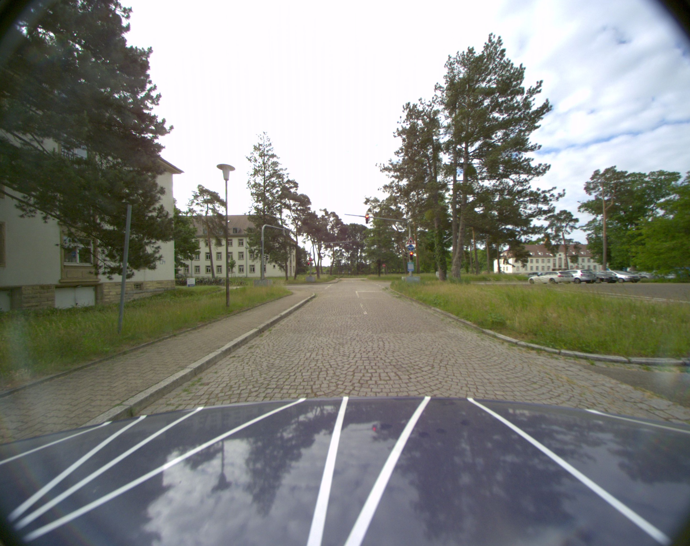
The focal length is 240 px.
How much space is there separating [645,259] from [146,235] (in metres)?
44.0

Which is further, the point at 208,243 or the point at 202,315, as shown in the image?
the point at 208,243

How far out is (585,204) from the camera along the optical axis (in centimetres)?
6574

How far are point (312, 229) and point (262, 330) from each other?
3522cm

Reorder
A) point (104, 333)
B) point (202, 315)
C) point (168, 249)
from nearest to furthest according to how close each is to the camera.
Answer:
1. point (104, 333)
2. point (202, 315)
3. point (168, 249)

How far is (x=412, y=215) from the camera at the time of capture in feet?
94.7

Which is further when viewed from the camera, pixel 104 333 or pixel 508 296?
pixel 508 296

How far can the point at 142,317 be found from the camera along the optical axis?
726 centimetres

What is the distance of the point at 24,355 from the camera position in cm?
374

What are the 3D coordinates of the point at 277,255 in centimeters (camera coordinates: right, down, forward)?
(-1028, -303, 3605)

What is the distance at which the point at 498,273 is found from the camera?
38.9 metres

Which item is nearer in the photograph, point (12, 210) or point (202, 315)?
point (202, 315)

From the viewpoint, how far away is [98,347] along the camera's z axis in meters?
4.60

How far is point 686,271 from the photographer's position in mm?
23728

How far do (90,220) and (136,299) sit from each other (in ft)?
39.3

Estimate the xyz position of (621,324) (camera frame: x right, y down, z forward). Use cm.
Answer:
(653, 116, 575)

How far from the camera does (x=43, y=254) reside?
543 inches

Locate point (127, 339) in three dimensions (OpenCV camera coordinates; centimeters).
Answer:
(-478, 138, 529)

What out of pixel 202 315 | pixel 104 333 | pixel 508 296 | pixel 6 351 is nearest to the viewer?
pixel 6 351

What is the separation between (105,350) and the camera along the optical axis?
462cm

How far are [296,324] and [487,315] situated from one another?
615 cm

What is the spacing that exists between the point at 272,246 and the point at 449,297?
31.8 meters

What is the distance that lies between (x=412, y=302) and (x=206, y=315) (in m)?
10.2
